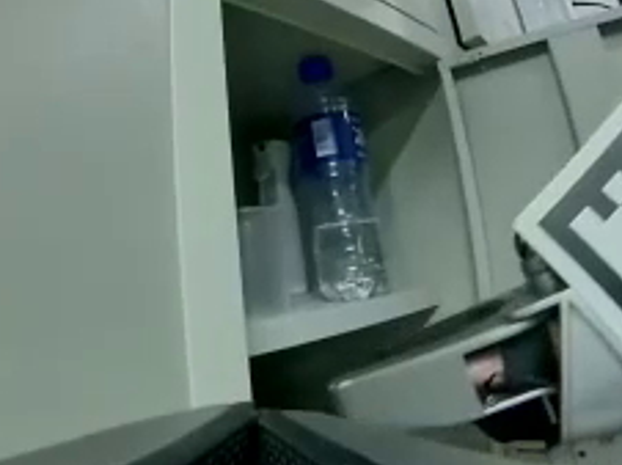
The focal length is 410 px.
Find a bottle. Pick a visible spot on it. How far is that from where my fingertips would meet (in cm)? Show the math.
Where the fingertips would meet: pixel (289, 385), depth ≈ 11.0 cm
Bottle: pixel (342, 226), depth ≈ 35.4 cm
Ahead = object depth - fingertip depth = 35.4 - 11.0 = 24.4 cm
Right of the fingertips ≈ 6.3 cm
Down from the fingertips ≈ -2.5 cm
Distance = √(ahead² + right² + down²) = √(24.4² + 6.3² + (-2.5)²) = 25.3 cm
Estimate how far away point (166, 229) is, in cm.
16.7
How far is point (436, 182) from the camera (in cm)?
39.1
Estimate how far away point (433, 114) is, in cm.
39.6
